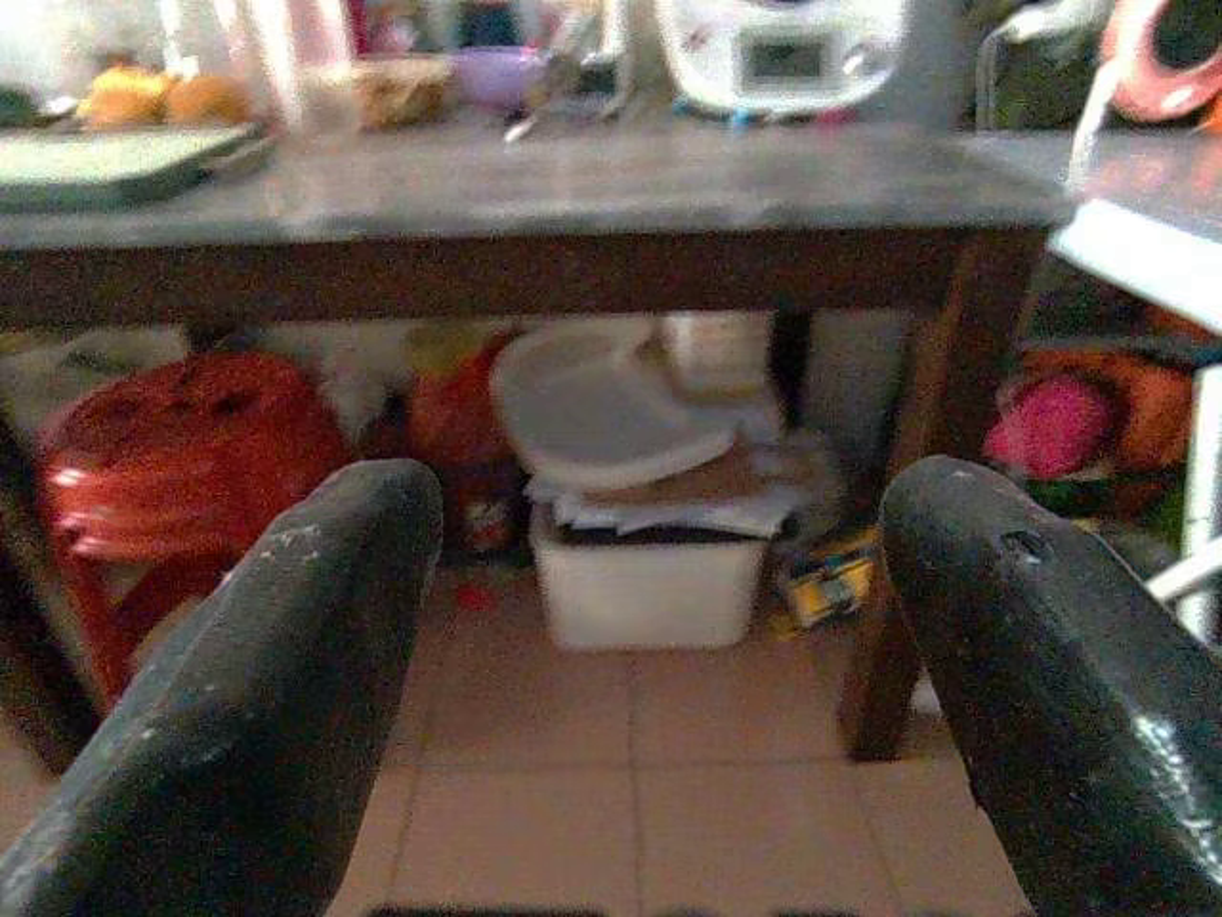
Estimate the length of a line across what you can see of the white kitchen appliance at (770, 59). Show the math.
Real size ≈ 25.6 cm
Edges: (667, 59), (898, 59)
Size in pixels = 898 - 667 = 231 px
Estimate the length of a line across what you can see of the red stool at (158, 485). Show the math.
Real size ≈ 33.4 cm
Edges: (65, 582), (281, 359)
Size in pixels = √((281 - 65)² + (582 - 359)²) = 310 px
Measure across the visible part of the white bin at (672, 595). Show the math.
Real size ≈ 29.9 cm
Edges: (538, 575), (752, 608)
Size in pixels = √((752 - 538)² + (608 - 575)²) = 217 px
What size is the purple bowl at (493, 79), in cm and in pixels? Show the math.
Real size ≈ 10.2 cm
Edges: (457, 79), (541, 79)
Size in pixels = 541 - 457 = 84 px
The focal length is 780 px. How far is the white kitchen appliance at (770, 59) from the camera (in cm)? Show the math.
Distance from the camera = focal length × real size / size in pixels = 780 × 25.6 / 231 = 86.4 cm
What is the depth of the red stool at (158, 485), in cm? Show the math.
Distance from the camera = focal length × real size / size in pixels = 780 × 33.4 / 310 = 84.0 cm
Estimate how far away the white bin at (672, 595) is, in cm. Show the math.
Distance from the camera = focal length × real size / size in pixels = 780 × 29.9 / 217 = 107.5 cm
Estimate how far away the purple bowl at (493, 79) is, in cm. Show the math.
Distance from the camera = focal length × real size / size in pixels = 780 × 10.2 / 84 = 94.7 cm
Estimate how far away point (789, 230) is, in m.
0.57
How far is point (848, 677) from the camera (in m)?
0.93
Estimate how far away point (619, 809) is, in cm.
92.1
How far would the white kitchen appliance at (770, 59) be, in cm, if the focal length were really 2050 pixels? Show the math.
Distance from the camera = focal length × real size / size in pixels = 2050 × 25.6 / 231 = 227.2 cm
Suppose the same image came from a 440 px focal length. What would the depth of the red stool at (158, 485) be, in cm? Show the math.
Distance from the camera = focal length × real size / size in pixels = 440 × 33.4 / 310 = 47.4 cm
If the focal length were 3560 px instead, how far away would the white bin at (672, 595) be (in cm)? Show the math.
Distance from the camera = focal length × real size / size in pixels = 3560 × 29.9 / 217 = 490.5 cm
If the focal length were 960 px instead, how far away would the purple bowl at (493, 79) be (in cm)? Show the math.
Distance from the camera = focal length × real size / size in pixels = 960 × 10.2 / 84 = 116.6 cm
